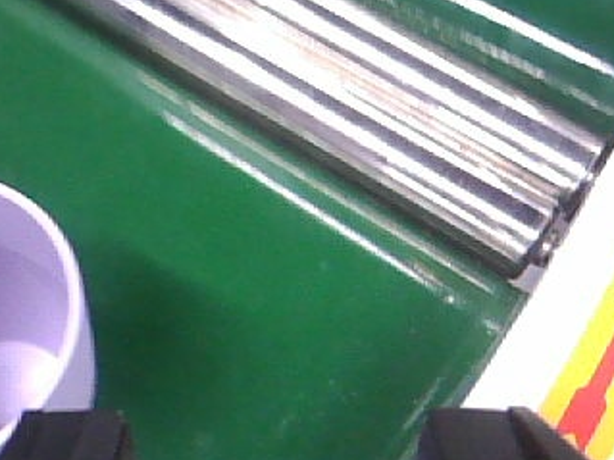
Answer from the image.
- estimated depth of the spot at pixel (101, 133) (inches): 14
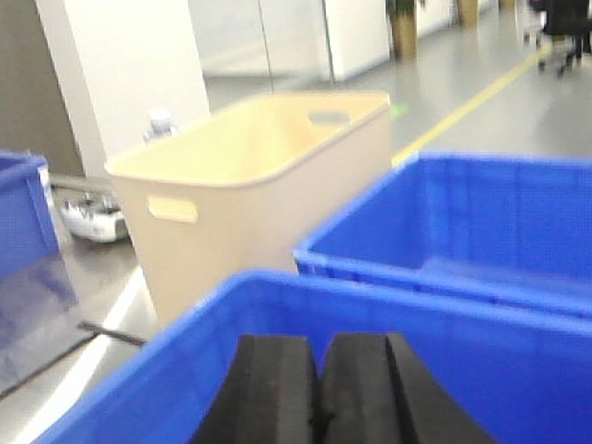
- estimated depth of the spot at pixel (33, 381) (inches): 31
